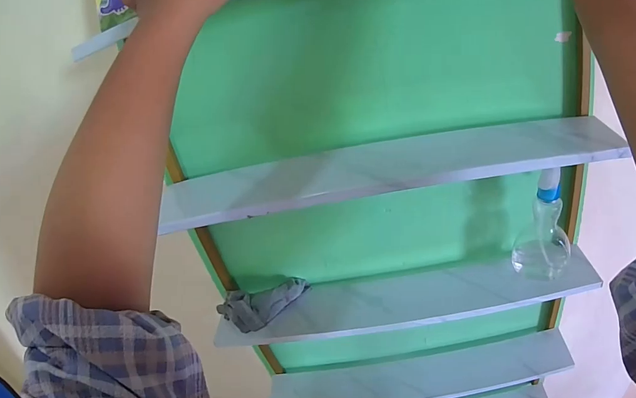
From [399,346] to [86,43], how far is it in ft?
2.439

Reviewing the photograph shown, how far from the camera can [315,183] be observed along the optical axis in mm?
446

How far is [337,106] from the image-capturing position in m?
0.489

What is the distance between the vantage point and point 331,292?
0.615 meters

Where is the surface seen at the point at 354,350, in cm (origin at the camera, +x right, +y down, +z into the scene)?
(6.9, 31.1, 74.7)

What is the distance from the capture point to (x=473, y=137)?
461mm

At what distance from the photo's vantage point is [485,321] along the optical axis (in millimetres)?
699

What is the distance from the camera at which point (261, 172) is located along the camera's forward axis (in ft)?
1.625

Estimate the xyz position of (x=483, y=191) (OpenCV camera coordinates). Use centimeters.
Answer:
(24.8, -1.4, 54.4)

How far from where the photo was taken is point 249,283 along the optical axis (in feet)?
2.150

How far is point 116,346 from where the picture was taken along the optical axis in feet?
0.624

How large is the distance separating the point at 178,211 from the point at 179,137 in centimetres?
12.8

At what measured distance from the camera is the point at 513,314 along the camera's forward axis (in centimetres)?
68.6

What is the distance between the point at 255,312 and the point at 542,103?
0.521 metres

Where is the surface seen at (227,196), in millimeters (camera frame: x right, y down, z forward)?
(-113, -4, 467)
